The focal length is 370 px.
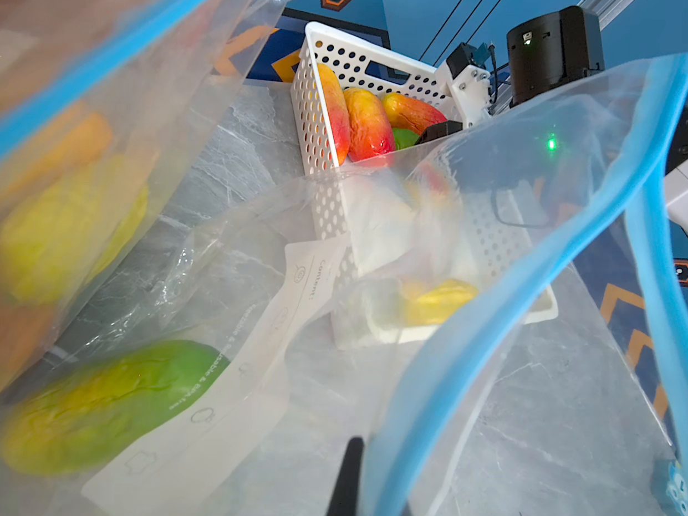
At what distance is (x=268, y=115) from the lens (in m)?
0.444

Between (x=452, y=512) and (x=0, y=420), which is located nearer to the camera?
(x=0, y=420)

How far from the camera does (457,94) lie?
412 millimetres

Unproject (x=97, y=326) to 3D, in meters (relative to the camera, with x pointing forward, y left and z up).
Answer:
(0.287, 0.177, -0.046)

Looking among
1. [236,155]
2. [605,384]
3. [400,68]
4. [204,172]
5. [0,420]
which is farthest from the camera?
[605,384]

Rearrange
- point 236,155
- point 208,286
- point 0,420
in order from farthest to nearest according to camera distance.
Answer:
point 236,155, point 208,286, point 0,420

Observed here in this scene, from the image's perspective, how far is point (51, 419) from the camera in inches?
9.88

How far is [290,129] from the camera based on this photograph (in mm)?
451

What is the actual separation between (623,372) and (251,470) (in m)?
0.570

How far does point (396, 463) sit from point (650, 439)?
65.4 cm

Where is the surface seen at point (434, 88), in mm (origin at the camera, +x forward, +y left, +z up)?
(520, -131, 229)

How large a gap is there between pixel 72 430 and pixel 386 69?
0.468 m

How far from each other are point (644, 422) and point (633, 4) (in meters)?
0.606

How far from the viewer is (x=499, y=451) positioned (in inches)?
15.59

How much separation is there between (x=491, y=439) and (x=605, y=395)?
243 millimetres

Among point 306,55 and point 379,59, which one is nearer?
point 306,55

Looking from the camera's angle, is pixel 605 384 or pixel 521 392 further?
pixel 605 384

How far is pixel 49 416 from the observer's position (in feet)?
0.824

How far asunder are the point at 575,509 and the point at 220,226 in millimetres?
481

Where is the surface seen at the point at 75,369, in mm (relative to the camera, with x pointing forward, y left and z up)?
(271, 182, -71)

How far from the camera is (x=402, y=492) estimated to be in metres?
0.074

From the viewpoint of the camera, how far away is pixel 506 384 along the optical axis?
438mm

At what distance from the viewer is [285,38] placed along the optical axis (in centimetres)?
44.9
